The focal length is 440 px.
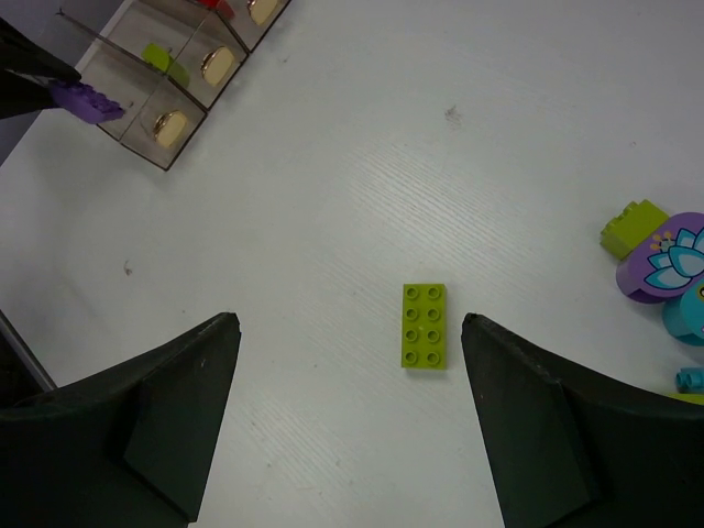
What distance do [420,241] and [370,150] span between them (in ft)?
0.328

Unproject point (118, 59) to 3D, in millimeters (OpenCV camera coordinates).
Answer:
(-285, -251, 532)

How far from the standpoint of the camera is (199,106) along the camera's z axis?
45.2 centimetres

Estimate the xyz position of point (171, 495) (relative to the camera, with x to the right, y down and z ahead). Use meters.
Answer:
(-0.040, 0.052, 0.096)

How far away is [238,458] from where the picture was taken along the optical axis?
1.185 feet

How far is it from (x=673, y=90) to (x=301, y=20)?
349 millimetres

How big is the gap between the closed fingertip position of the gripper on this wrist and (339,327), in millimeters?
215

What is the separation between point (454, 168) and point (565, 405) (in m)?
0.310

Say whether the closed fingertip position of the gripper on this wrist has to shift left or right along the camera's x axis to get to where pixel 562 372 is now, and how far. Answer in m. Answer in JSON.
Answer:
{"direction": "right", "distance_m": 0.045}

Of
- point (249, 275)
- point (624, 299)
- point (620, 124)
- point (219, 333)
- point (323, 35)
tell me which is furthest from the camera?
point (323, 35)

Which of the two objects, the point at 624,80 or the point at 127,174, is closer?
the point at 624,80

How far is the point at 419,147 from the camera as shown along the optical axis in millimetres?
379

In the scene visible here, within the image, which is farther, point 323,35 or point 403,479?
point 323,35

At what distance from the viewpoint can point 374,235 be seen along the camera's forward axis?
37.2 centimetres

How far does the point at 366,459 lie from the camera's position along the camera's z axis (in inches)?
12.94

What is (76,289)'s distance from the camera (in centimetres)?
46.6

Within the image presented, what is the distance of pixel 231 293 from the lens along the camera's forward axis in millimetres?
402

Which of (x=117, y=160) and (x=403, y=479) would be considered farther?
(x=117, y=160)

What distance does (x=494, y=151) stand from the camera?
14.04 inches

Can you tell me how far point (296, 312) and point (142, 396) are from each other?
294 mm

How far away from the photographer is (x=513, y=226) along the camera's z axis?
337 millimetres

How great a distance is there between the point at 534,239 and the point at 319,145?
0.688 ft

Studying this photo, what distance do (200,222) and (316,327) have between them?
0.167 meters

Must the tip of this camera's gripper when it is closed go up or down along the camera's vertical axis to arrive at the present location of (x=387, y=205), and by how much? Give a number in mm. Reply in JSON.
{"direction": "up", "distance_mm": 70}

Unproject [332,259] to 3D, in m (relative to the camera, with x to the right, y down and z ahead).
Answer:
(-0.013, -0.003, 0.378)

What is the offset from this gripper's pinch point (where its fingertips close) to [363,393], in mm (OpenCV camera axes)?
(12, 83, 193)

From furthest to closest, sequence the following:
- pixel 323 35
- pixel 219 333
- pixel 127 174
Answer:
pixel 127 174 → pixel 323 35 → pixel 219 333
